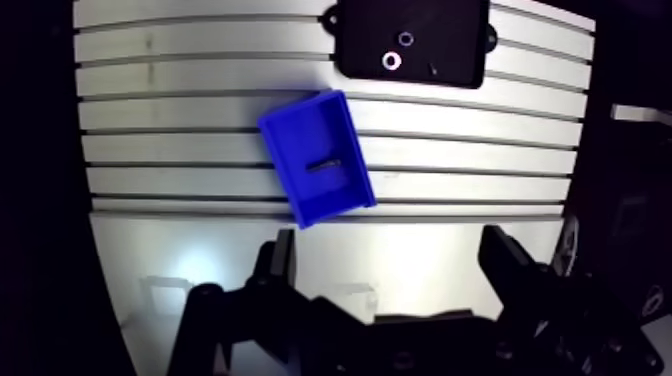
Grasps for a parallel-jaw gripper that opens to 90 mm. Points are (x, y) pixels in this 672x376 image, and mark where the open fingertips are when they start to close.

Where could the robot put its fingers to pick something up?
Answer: [[343, 151], [366, 144]]

